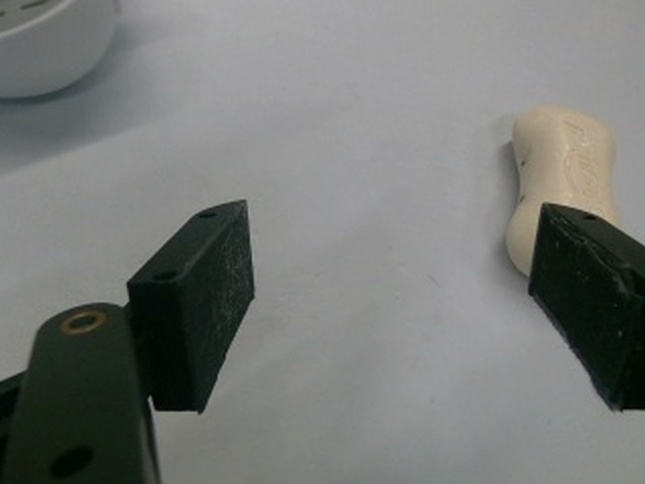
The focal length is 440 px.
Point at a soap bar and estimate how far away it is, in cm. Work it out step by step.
Location: (561, 140)
Opposite edges: (521, 191), (611, 191)
Span in pixels = 611 - 521 = 90 px
Physical span ≈ 3.7 cm
Distance from the camera = focal length × physical span / span in pixels = 440 × 3.7 / 90 = 18.1 cm
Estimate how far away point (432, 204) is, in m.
0.202
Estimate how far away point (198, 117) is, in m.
0.198
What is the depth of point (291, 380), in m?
0.156
